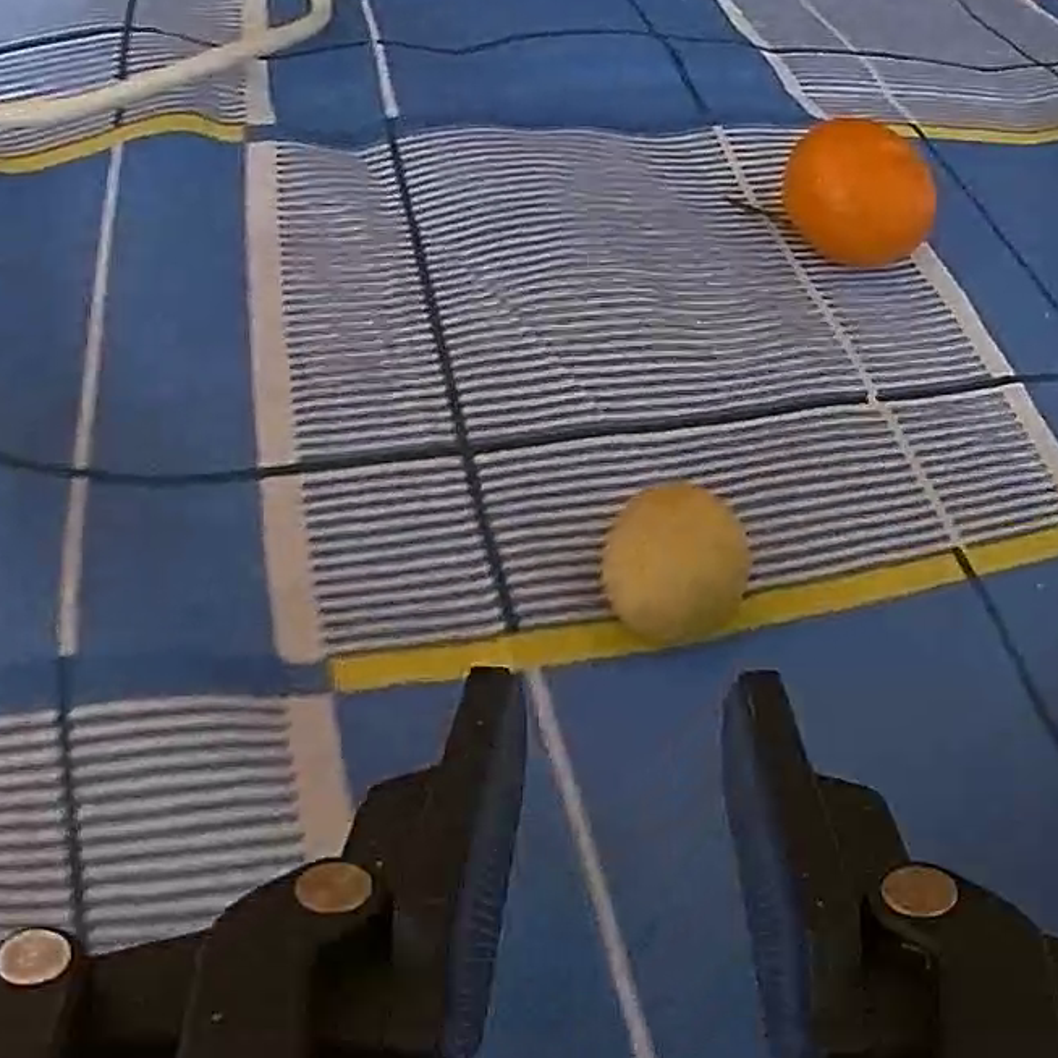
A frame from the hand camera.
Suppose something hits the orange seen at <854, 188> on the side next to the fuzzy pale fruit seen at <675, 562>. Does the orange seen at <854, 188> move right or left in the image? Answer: right
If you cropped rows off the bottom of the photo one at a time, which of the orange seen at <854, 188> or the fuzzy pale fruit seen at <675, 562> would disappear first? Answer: the fuzzy pale fruit
